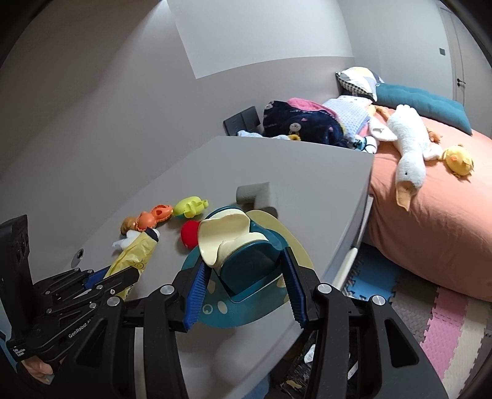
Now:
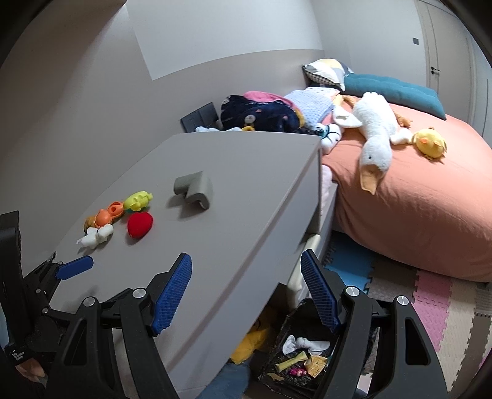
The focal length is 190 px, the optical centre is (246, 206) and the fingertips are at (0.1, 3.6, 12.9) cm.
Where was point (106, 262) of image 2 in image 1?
[151, 271]
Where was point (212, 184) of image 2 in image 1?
[276, 197]
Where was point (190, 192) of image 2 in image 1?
[258, 204]
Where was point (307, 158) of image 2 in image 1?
[366, 177]
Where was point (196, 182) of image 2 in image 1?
[265, 194]
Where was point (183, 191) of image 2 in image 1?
[247, 201]
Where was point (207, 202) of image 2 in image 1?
[276, 216]
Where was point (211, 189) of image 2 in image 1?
[276, 201]
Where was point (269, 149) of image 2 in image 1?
[328, 164]
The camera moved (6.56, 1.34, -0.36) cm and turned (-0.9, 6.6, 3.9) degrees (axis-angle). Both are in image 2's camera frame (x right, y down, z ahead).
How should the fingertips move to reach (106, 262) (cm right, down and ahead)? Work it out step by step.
Match in image 1: (151, 271)
Lens distortion: too large to triangulate
Estimated depth ≈ 23.8 cm
Right of the camera ≈ -23.0 cm
Down from the camera ≈ 9.2 cm
From the fingertips = (right, down, depth) - fingertips = (-23.0, 9.2, 23.8) - (0.1, 3.6, 12.9) = (-23.1, 5.6, 10.9) cm
Between the fingers? no
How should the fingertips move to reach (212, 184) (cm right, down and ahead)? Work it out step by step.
Match in image 1: (276, 197)
Lens distortion: small
With the camera's turn undone = (276, 197) rotated by (0.9, -6.6, -3.9) degrees = (253, 193)
Disparity in x = 253 - 212 = 41 px
Pixels from centre = 253 - 246 = 7 px
Depth = (focal length · move right - pixels from centre · move ahead) / disparity = (190 · 6.56 - 7 · (-0.36)) / 41 = (1246.4 - (-2.52)) / 41 = 1248.92 / 41 = 30.5 cm
Right of the camera ≈ -5.6 cm
Down from the camera ≈ -3.6 cm
From the fingertips = (right, down, depth) - fingertips = (-5.6, -3.6, 30.5) - (0.1, 3.6, 12.9) = (-5.7, -7.2, 17.6) cm
Between the fingers? no
